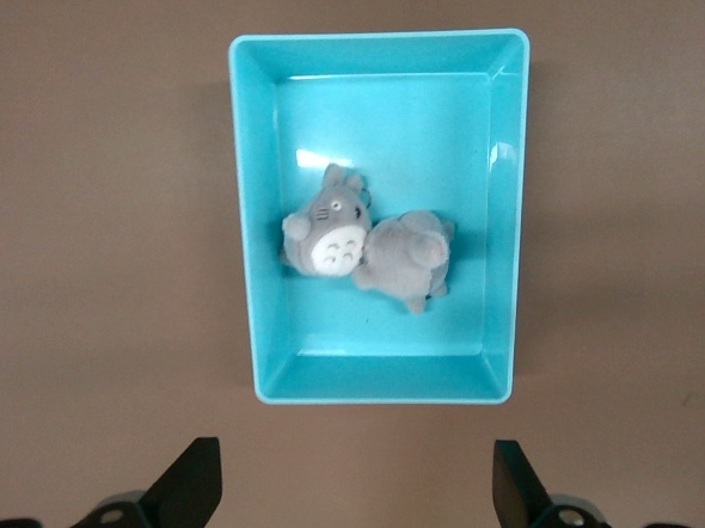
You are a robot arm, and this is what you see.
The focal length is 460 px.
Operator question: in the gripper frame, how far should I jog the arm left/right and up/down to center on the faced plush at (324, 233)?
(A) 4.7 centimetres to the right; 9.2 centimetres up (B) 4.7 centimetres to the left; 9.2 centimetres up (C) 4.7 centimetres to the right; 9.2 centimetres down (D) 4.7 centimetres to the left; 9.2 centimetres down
B

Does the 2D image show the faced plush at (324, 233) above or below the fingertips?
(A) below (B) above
B

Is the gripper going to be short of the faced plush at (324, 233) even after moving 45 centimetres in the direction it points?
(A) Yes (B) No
B

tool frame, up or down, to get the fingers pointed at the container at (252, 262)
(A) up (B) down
A

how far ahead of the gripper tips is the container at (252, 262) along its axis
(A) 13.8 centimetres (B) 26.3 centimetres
B

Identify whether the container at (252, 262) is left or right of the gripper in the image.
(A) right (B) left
B

